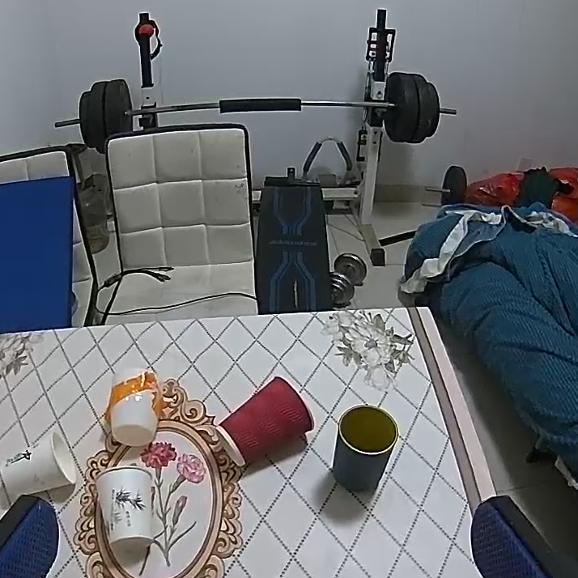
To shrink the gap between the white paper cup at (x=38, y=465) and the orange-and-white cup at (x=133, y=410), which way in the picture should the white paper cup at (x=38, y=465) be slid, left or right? Right.
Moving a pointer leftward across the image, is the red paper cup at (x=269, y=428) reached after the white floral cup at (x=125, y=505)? No.
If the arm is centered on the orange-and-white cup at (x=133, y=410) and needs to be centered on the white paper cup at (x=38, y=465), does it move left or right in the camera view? Left.
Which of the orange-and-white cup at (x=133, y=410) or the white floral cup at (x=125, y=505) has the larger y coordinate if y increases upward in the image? The orange-and-white cup.
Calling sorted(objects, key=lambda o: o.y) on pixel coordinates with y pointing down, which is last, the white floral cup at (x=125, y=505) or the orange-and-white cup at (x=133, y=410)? The white floral cup.
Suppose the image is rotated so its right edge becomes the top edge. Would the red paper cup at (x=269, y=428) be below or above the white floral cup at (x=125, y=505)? Above.
